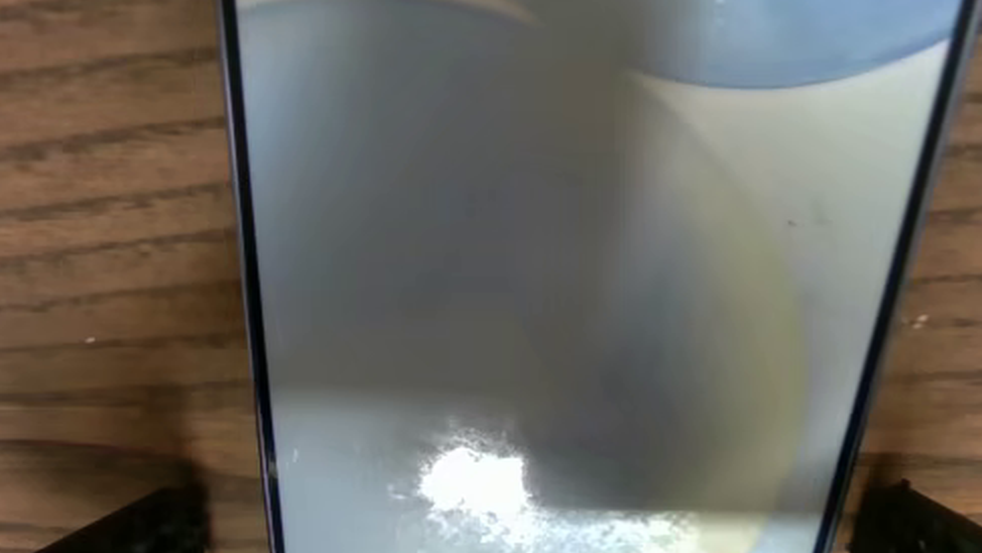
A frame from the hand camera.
> what in-plane offset gets the end effector aligned with the phone at [573, 293] in the wrist cam view
1. right by 0.3 in, down by 1.5 in
2. right by 0.3 in, up by 1.5 in
2. right by 0.3 in, up by 1.5 in
